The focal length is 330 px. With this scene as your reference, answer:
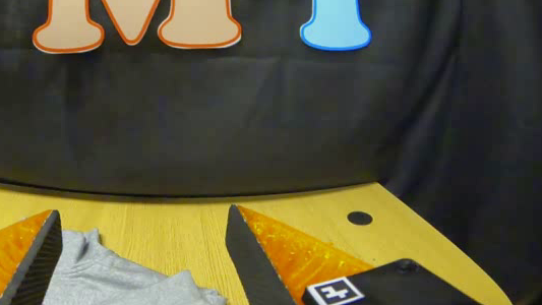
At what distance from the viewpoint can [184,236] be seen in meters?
0.549

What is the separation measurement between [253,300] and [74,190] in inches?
23.54

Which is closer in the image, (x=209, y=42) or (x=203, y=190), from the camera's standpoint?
(x=209, y=42)

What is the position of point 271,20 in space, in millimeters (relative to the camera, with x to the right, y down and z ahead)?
(12, -266, 556)

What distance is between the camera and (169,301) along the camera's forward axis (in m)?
0.354

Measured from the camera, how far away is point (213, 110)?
0.567m

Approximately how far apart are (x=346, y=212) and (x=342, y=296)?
2.093 feet

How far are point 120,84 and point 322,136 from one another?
41.0 centimetres

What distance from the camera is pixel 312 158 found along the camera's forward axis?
68.4 centimetres

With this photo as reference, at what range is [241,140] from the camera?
609 mm

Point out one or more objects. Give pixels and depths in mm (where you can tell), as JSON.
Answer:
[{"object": "black cloth wall", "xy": [122, 112], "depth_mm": 510}, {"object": "table", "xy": [410, 247]}]

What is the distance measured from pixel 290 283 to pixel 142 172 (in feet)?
1.767

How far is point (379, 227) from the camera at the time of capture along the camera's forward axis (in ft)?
2.106

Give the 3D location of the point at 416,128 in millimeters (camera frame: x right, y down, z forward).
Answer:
(377, -42, 777)

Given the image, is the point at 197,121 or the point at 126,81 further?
the point at 197,121

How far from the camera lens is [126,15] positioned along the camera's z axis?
0.441m

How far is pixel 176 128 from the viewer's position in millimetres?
556
